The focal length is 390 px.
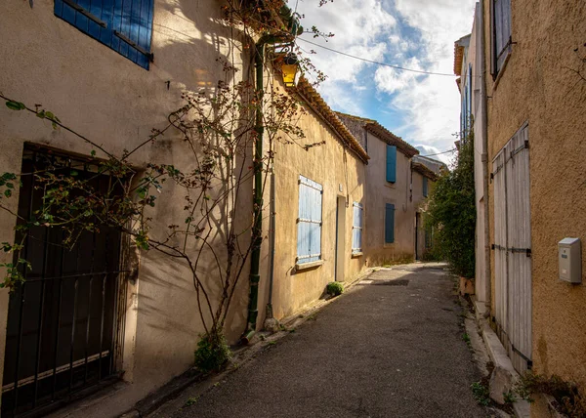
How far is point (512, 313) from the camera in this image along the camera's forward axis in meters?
3.88

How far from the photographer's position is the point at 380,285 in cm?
985

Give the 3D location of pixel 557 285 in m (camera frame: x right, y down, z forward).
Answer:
(1.74, 0.50, 2.60)

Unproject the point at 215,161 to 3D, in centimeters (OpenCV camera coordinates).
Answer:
(-85, -52, 432)

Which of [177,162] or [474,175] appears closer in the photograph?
[177,162]

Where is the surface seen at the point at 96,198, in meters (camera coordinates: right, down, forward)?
(-1.38, -0.07, 2.77)

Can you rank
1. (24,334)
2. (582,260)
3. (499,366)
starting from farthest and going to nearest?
1. (499,366)
2. (24,334)
3. (582,260)

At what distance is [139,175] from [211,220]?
1118 mm

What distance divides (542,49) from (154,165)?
313 cm

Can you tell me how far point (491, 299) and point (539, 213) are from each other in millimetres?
2890

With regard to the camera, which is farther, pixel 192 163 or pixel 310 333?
pixel 310 333

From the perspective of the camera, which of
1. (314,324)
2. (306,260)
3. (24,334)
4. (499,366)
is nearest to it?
(24,334)

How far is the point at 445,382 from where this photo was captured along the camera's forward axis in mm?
3834

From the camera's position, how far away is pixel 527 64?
3.27 meters

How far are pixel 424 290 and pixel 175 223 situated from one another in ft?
23.0

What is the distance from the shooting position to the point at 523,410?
9.85 ft

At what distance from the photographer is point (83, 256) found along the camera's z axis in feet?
10.5

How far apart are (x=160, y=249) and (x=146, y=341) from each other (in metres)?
0.79

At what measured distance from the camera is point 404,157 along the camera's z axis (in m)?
16.9

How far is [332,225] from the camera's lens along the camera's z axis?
9156mm

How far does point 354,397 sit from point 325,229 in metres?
5.11

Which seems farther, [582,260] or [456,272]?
[456,272]

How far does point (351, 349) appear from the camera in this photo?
4930mm
